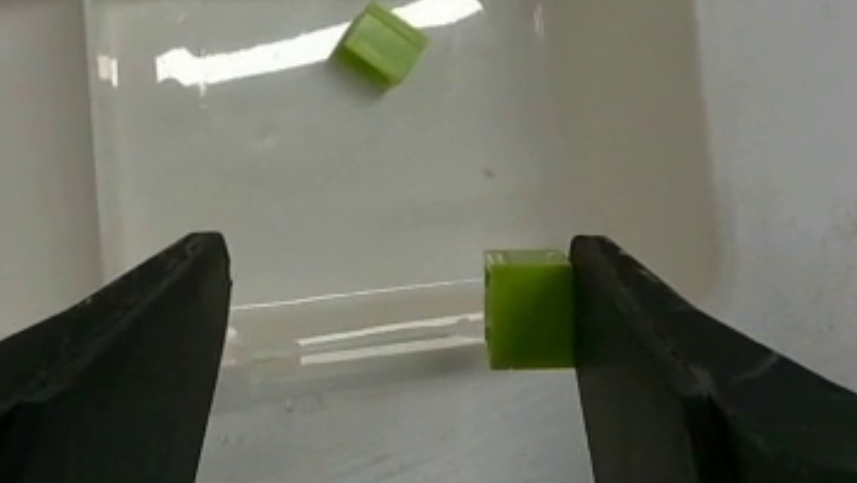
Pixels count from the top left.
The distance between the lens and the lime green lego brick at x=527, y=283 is 0.15 metres.
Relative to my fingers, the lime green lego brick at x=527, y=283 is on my right.
